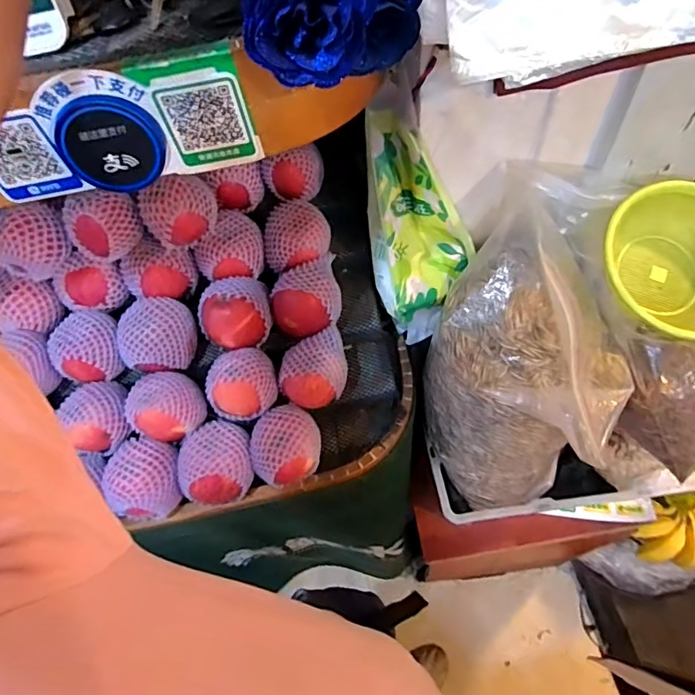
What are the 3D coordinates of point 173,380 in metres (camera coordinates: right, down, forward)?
(-0.235, 0.042, 0.685)

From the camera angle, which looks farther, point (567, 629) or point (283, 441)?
point (567, 629)

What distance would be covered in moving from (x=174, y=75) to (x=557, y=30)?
30.8 centimetres

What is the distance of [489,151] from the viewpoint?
0.625 metres

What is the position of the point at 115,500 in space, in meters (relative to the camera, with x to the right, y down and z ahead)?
(-0.301, 0.197, 0.672)

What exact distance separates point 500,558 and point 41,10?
1279 mm

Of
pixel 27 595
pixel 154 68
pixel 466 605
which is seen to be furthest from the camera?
pixel 466 605

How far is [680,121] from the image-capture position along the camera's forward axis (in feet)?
1.970

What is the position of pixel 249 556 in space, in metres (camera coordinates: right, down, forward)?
(-0.215, 0.456, 1.139)

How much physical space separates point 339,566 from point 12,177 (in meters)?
1.319

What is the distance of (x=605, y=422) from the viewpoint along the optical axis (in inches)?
21.51

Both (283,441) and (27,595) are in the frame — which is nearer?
(27,595)

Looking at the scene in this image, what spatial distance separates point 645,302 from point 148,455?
0.719 m

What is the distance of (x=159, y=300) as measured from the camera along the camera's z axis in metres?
0.701

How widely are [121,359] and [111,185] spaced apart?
0.350 metres

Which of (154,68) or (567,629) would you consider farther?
(567,629)

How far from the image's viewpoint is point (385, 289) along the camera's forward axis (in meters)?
0.735

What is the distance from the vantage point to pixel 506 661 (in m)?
1.377

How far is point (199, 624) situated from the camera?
0.304 m

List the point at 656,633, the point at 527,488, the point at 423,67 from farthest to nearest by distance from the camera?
the point at 656,633
the point at 527,488
the point at 423,67

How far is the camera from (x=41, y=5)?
37.1 centimetres

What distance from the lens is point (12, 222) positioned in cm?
65.2

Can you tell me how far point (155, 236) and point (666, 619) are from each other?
1480mm
